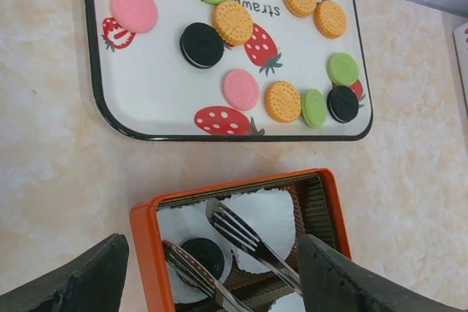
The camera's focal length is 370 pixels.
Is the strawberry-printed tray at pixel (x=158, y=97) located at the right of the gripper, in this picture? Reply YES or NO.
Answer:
NO
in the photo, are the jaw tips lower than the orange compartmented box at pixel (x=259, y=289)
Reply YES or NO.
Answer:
NO
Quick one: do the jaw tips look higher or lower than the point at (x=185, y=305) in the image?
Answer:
higher
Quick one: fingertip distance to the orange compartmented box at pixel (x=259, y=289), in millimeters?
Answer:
approximately 226 millimeters
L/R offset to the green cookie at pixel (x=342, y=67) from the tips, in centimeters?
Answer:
right: 16.7 centimeters
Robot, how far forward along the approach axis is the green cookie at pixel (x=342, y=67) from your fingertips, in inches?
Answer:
approximately 13.7 inches
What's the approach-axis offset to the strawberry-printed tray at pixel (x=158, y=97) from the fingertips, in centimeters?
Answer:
approximately 22.2 centimeters
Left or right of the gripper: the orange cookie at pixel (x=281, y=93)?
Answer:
right
